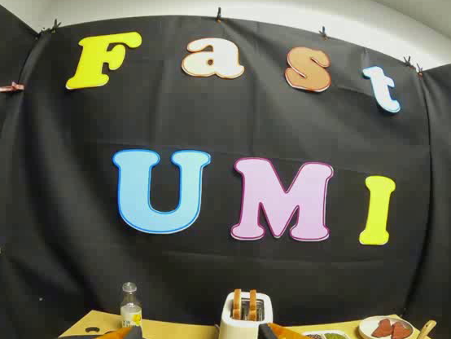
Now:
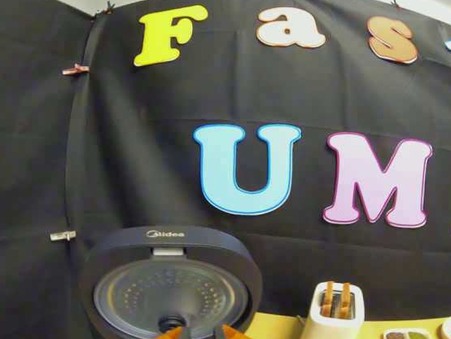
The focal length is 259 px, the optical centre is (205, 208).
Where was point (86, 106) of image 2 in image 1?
[17, 125]
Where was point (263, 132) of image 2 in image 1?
[176, 157]
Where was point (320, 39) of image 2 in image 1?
[239, 70]
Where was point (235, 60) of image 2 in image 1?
[158, 89]
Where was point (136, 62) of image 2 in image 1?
[67, 85]
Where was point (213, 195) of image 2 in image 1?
[129, 216]
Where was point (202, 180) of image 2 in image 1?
[119, 201]
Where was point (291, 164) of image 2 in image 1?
[201, 187]
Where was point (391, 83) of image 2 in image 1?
[300, 111]
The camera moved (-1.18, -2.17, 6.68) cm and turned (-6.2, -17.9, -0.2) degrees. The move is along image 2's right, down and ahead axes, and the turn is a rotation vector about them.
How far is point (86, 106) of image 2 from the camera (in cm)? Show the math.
Match in image 1: (17, 125)
Lens distortion: too large to triangulate
Depth ≈ 88.5 cm
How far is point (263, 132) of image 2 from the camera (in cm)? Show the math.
Match in image 1: (176, 157)
Lens distortion: too large to triangulate
Depth ≈ 71.4 cm
